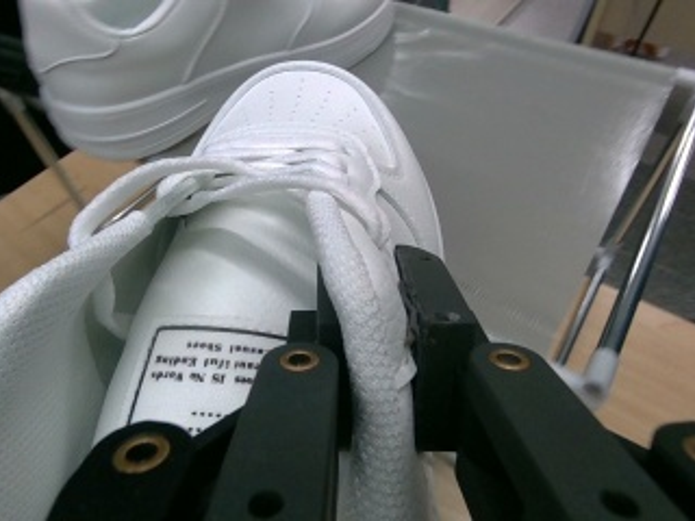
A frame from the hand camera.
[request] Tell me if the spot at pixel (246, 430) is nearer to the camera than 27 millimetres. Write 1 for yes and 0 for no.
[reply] 0
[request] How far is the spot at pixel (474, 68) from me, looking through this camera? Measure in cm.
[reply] 35.6 centimetres.
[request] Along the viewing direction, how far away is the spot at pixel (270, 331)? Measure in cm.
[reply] 10.2 centimetres.
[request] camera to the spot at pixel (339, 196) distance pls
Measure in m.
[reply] 0.121 metres.
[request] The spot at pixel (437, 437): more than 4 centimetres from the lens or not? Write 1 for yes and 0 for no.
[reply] 1
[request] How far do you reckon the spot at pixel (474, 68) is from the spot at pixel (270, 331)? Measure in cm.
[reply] 32.1 centimetres.
